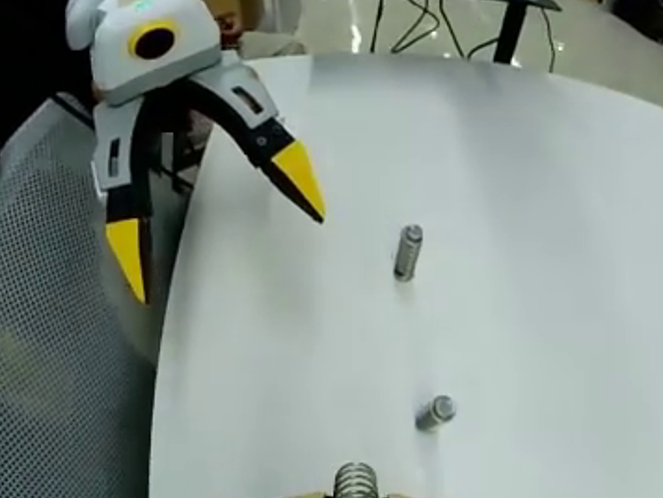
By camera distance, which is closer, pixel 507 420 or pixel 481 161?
pixel 507 420

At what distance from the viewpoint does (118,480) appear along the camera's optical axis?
0.745ft

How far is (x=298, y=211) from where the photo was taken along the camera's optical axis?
35.2 centimetres

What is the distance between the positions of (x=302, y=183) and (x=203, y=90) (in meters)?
0.091

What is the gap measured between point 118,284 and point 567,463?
1.232 feet

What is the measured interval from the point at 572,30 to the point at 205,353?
3.686 metres

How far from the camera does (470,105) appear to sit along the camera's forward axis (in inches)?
17.56

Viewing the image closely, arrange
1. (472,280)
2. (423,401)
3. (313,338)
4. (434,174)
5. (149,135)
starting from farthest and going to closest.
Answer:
(434,174), (472,280), (313,338), (423,401), (149,135)

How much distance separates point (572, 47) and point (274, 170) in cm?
316.8

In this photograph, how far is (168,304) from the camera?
30.5cm

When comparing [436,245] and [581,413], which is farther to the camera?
[436,245]

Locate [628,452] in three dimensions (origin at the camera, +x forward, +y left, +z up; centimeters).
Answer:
(21.6, -23.8, -14.8)

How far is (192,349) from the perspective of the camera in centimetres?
28.2

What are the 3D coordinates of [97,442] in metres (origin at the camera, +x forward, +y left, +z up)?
(0.226, 0.175, -0.132)

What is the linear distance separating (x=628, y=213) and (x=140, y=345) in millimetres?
510

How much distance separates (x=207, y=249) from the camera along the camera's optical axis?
13.17 inches

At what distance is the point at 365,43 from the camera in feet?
7.035

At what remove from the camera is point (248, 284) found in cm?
31.2

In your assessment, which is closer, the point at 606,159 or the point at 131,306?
the point at 131,306

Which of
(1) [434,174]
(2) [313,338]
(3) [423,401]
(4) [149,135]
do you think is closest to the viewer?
(4) [149,135]

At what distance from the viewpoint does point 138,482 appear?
0.801 feet

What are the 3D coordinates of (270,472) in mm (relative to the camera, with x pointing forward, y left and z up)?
(229, 42, -146)

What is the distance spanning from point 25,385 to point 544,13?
3.823 m
